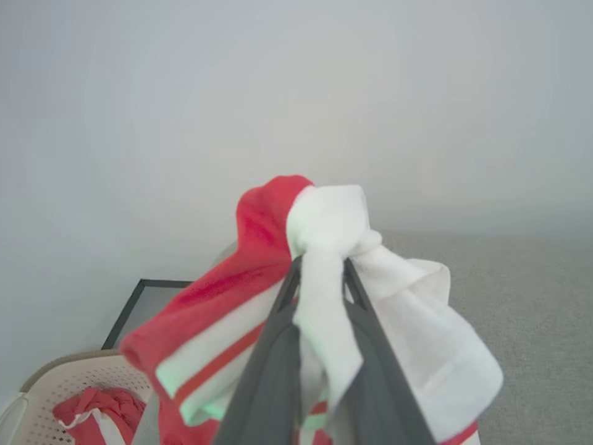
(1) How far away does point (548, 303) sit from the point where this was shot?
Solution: From the viewpoint of this photo, point (548, 303) is 31.6 centimetres away.
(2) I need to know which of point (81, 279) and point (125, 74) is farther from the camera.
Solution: When point (81, 279) and point (125, 74) are compared by camera distance, the farther is point (81, 279).
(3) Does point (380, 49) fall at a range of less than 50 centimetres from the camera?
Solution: Yep.
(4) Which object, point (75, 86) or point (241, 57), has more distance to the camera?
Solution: As for point (75, 86) and point (241, 57), the farther away is point (75, 86).
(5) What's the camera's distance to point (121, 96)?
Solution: The camera sees point (121, 96) at a depth of 44.9 centimetres.
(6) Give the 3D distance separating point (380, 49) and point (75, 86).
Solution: Straight-line distance, point (380, 49) to point (75, 86): 43.0 centimetres.
